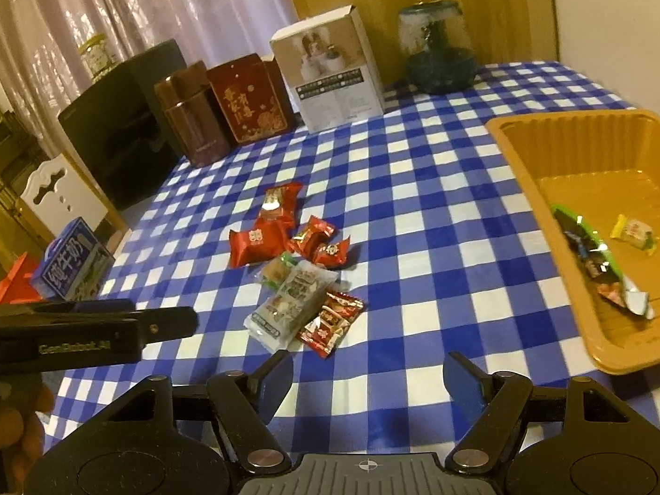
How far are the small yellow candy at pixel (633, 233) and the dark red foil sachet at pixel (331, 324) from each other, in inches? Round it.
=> 11
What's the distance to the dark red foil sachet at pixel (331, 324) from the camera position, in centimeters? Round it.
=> 27
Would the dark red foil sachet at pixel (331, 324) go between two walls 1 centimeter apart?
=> No
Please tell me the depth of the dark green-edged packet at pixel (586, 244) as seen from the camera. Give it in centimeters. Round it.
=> 23
